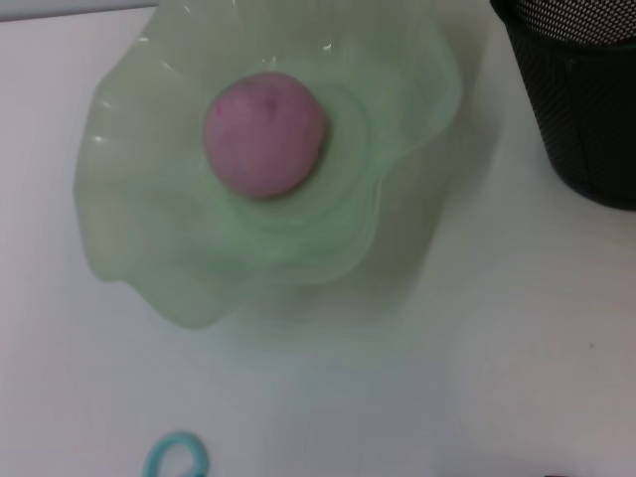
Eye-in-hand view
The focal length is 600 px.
**Between the holder at [581, 99] and the plate at [149, 229], how far is it?
(A) 8.7 inches
(B) 4.9 inches
(C) 15.4 inches**
A

**Q: distance between the spot at pixel [496, 90] and the spot at pixel [154, 98]?
(A) 13.4 inches
(B) 7.6 inches**
B

**Assess if the holder at [581, 99] is at a larger distance from the camera than the peach at [264, 133].
(A) No
(B) Yes**
A

**What depth would a depth sensor at the camera report for the plate at [149, 229]?
(A) 20.7 inches
(B) 12.6 inches**
B

**Can you tell me which is farther away, the spot at pixel [345, 135] or the spot at pixel [403, 387]?
(A) the spot at pixel [403, 387]
(B) the spot at pixel [345, 135]**
B

**Tell me how far it is between the spot at pixel [521, 42] and the peach at [264, 133].
(A) 5.6 inches
(B) 8.9 inches**
A

